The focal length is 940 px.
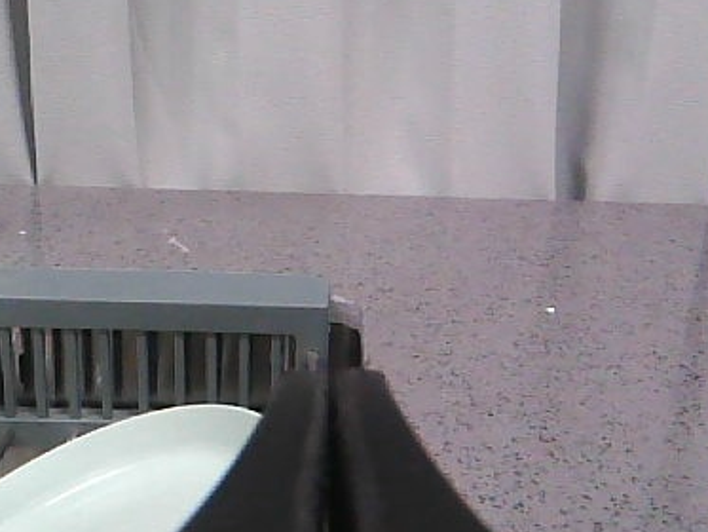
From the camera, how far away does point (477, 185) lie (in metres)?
0.63

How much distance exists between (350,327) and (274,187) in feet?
0.66

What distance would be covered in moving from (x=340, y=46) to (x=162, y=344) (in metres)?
0.24

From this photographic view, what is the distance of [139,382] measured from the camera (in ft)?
1.54

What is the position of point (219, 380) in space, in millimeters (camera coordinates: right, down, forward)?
(-67, 57, 471)

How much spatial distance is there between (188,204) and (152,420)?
235mm

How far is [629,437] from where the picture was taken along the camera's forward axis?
1.203 feet

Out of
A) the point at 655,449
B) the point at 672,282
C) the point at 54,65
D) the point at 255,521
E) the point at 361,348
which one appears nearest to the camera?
the point at 255,521

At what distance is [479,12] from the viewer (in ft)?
1.92

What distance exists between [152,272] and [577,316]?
217mm

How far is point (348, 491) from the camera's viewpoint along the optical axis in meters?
0.09

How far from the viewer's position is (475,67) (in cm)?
59.7

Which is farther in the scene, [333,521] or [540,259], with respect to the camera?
[540,259]

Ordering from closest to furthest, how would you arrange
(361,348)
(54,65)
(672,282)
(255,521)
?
(255,521)
(361,348)
(672,282)
(54,65)

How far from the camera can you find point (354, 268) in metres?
0.52

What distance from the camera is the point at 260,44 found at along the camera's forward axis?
1.948 feet

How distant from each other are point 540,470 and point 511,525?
0.04m

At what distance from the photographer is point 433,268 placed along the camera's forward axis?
518 millimetres

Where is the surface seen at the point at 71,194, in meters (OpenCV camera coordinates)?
(-0.186, -0.047, 0.611)

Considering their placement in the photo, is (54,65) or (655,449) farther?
(54,65)

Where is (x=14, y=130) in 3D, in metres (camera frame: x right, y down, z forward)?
(-0.225, -0.090, 0.613)

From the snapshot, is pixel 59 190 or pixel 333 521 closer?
pixel 333 521

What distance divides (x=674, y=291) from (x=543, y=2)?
0.667 ft
